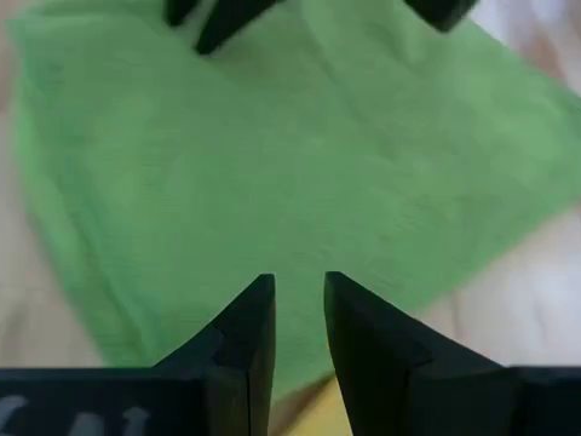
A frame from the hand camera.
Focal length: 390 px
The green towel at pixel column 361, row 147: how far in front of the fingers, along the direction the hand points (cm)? The green towel at pixel column 361, row 147 is 9.5 centimeters ahead.
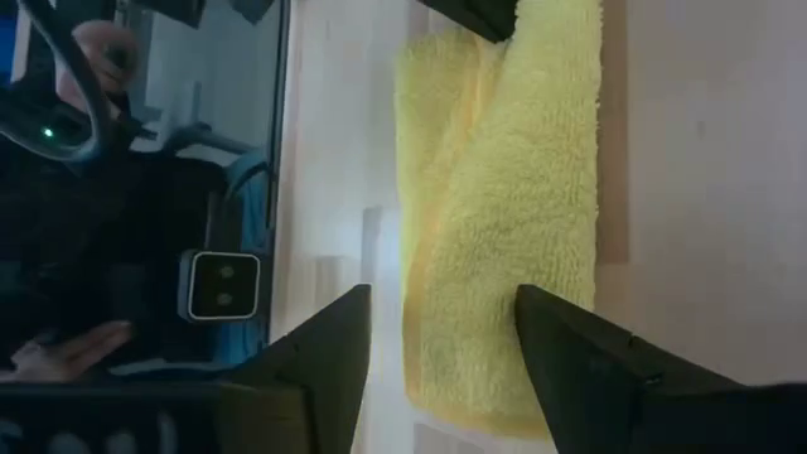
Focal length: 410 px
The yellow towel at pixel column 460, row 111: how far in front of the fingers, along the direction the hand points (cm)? The yellow towel at pixel column 460, row 111 is 6.6 centimeters ahead.
